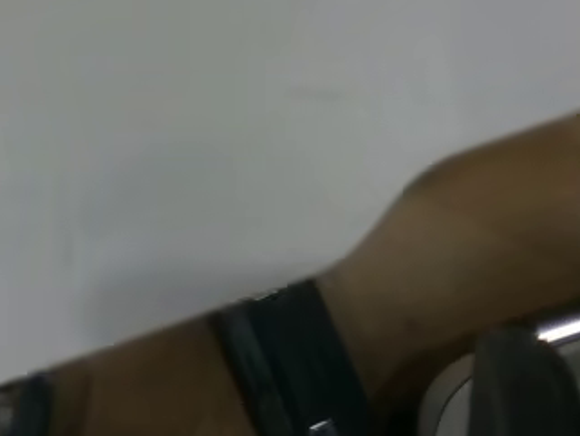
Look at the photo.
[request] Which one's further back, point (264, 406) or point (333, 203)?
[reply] Point (264, 406).
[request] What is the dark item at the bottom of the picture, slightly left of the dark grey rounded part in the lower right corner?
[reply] It is a dark band worn around a person's wrist.
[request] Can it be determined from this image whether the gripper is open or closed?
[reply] No, it cannot be determined.
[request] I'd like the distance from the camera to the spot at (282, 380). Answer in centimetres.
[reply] 116.6 centimetres.
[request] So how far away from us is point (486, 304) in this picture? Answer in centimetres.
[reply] 125.8 centimetres.
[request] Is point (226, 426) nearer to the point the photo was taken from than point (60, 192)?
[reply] No.
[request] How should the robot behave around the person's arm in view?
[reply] Avoid gripping or striking it.
